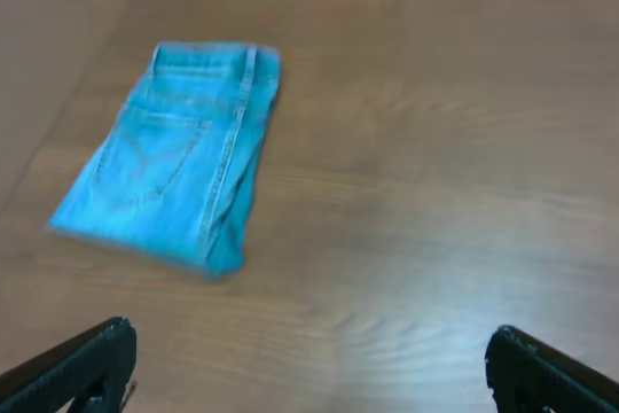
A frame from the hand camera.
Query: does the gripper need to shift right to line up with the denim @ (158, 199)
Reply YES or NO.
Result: NO
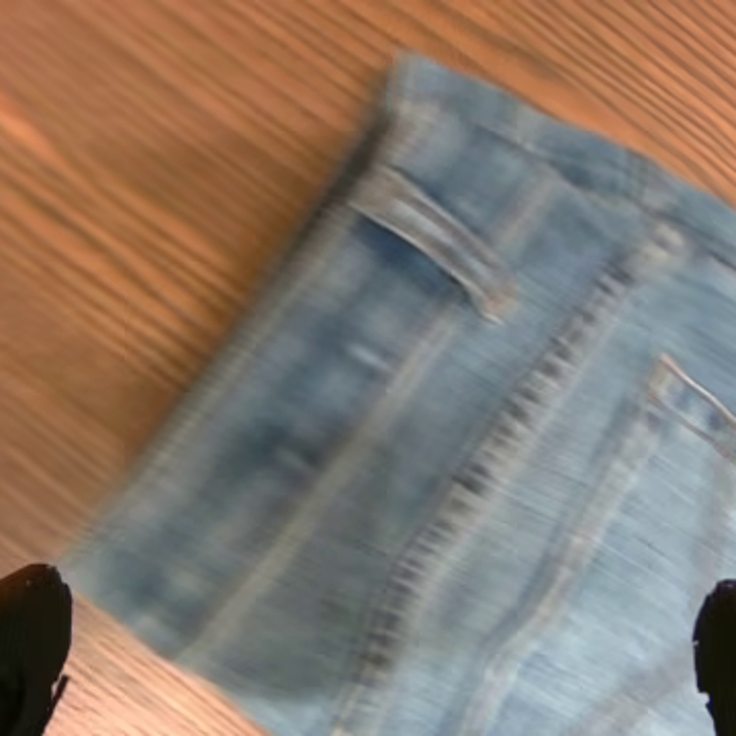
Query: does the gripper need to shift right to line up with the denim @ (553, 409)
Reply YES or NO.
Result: YES
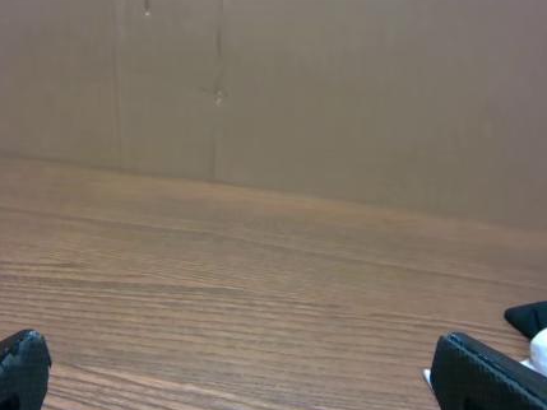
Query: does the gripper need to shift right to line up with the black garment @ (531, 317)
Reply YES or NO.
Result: YES
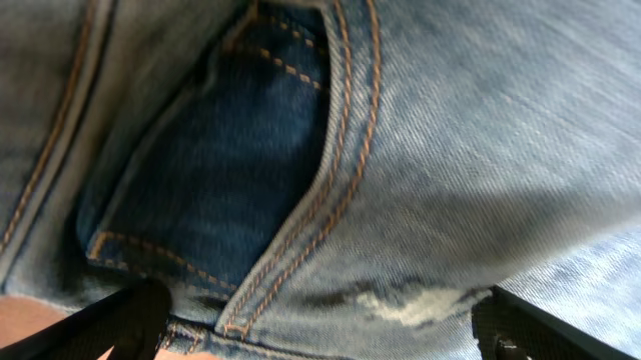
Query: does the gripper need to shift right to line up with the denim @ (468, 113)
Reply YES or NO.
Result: YES
